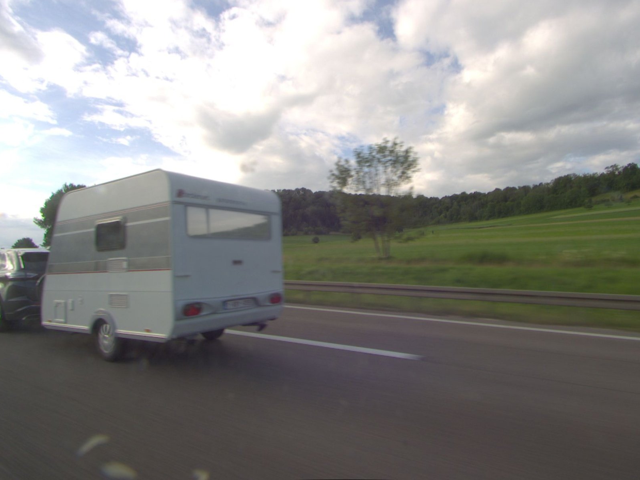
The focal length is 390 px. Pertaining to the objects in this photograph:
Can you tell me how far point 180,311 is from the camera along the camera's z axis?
4743mm

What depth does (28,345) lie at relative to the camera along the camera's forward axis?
22.7 ft

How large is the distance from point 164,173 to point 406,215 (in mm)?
26793

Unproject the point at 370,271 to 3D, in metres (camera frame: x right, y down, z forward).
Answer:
(2.52, 1.52, 19.45)

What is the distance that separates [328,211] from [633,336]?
6.60 metres

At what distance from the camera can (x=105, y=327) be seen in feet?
18.7

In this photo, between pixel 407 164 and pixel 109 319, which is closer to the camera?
pixel 109 319

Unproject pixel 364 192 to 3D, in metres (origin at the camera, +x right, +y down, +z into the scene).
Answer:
(3.78, -3.88, 33.01)

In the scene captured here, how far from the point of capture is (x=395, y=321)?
9.27 m

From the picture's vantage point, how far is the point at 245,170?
14.9ft

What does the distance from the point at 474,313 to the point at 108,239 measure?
849cm

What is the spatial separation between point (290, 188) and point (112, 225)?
2590mm

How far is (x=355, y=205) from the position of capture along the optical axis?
3247cm

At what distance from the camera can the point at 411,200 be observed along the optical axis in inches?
1163

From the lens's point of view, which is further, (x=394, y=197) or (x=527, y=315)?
(x=394, y=197)

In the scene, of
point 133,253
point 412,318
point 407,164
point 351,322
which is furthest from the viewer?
point 407,164

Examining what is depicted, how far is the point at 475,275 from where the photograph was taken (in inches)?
653

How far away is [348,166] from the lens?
30.3m

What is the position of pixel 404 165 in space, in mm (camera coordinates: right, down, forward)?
(6476, -5460, 29784)

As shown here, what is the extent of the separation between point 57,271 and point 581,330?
10.5 metres

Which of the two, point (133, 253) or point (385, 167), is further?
point (385, 167)

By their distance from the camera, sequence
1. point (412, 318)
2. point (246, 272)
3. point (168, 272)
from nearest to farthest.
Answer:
point (246, 272), point (168, 272), point (412, 318)

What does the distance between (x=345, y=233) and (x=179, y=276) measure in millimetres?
26112
